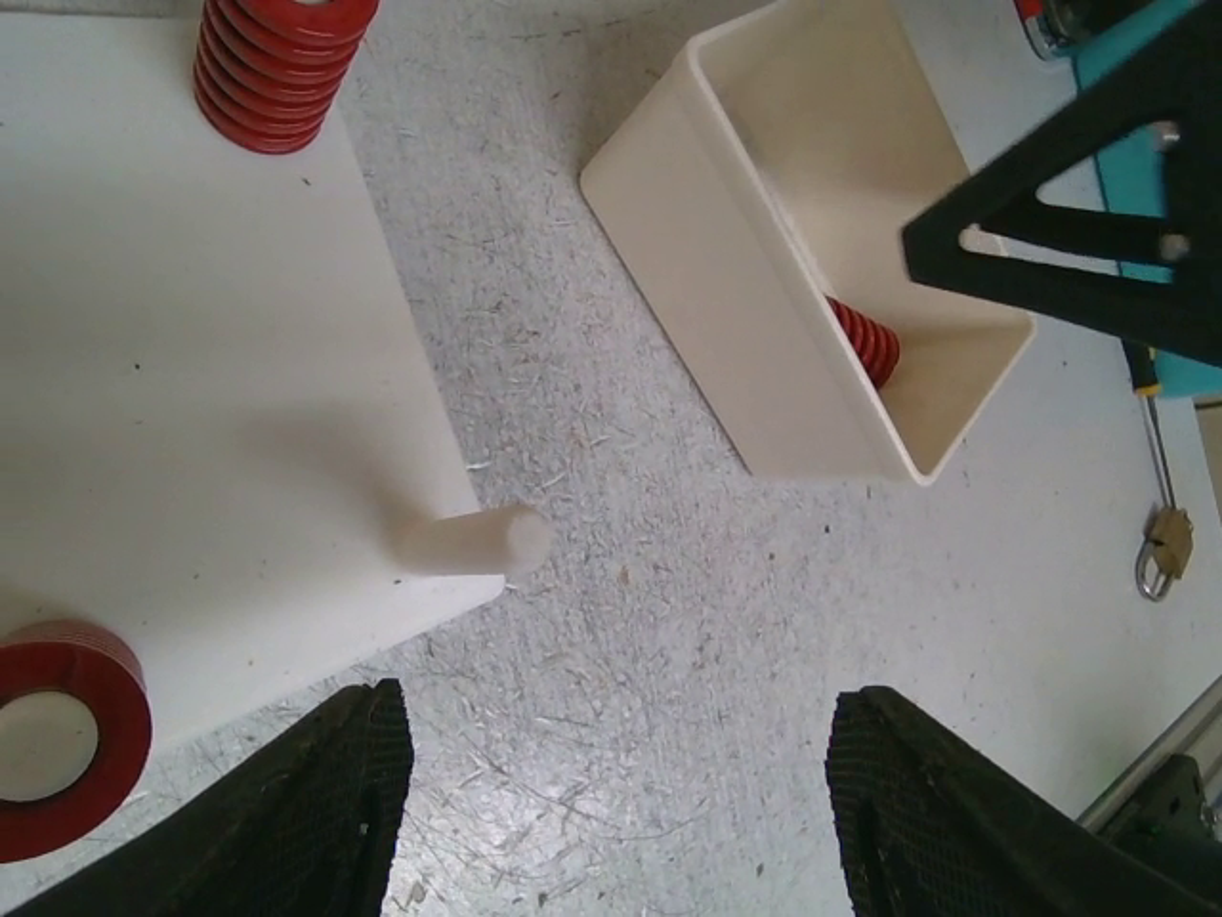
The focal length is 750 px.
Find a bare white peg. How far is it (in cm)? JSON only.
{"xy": [474, 543], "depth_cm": 15.0}
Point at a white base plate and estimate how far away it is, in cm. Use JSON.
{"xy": [172, 383], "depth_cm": 16.5}
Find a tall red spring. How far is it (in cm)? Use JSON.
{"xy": [277, 67], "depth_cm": 15.1}
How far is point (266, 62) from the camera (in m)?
0.150
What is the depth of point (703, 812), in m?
0.251
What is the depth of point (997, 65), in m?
0.453
